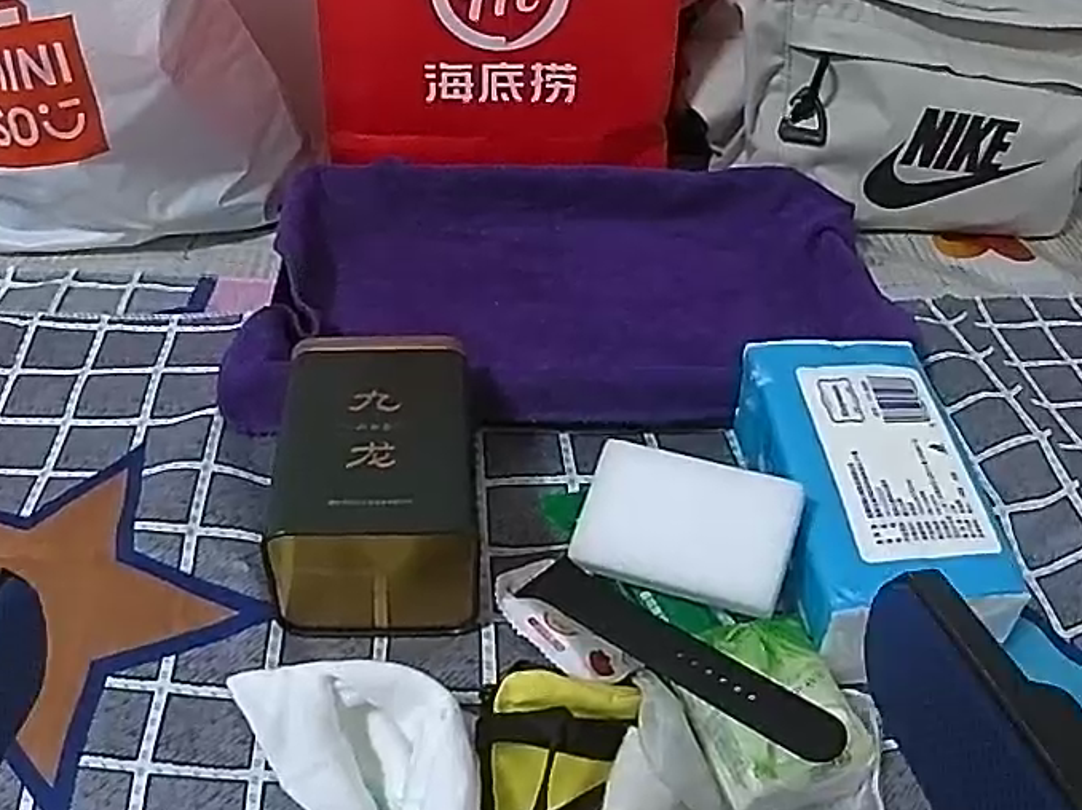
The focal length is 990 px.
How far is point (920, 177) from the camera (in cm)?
62.1
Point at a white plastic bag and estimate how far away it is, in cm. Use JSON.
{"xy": [88, 85], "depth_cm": 51.9}
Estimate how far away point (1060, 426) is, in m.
0.48
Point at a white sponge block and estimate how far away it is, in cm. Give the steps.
Location: (674, 525)
Edge pixels: (669, 591), (704, 460)
Apparent span = √((704 - 669)² + (591 - 460)²) = 136 px
Physical span ≈ 5.1 cm
Depth = focal length · physical span / apparent span = 990 · 5.1 / 136 = 37.1 cm
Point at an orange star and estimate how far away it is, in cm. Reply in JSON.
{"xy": [115, 611], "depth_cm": 38.2}
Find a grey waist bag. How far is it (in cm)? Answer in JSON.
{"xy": [948, 101], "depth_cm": 60.2}
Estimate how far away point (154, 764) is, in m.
0.32
